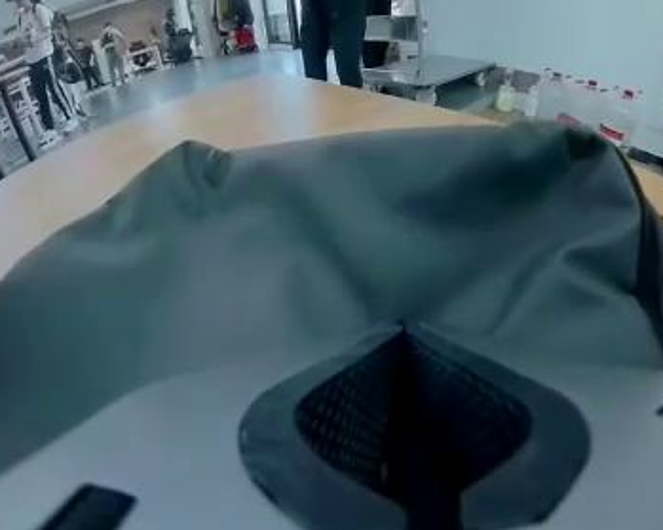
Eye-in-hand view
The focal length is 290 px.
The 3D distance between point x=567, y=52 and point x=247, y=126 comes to 227 cm.
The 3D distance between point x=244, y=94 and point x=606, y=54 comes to 226 cm.
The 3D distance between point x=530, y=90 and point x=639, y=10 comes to 96 cm.
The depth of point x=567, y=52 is 117 cm.
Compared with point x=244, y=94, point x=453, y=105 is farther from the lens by 100 cm.
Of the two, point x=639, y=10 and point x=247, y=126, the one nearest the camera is point x=247, y=126.
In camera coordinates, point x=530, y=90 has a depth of 140 cm.
